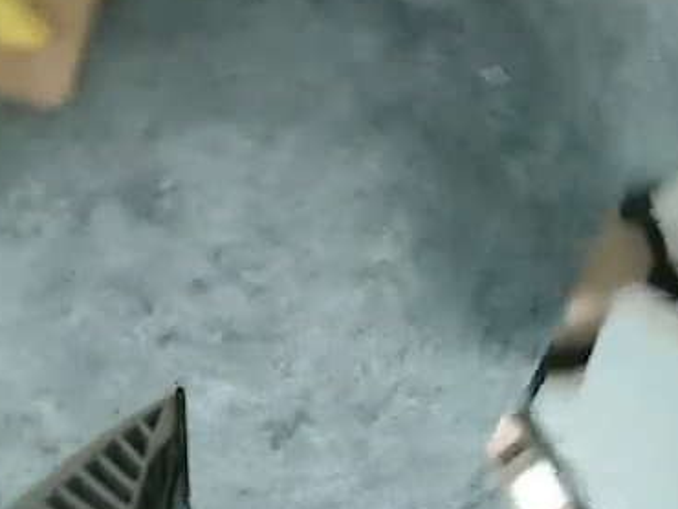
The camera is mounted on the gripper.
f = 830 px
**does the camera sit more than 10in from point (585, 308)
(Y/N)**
N

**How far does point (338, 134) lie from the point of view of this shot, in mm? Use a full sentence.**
Looking through the camera, point (338, 134) is about 162mm away.

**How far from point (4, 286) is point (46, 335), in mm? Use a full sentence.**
Measured point to point, point (46, 335) and point (4, 286) are 13mm apart.

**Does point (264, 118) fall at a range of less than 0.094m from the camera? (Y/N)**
N

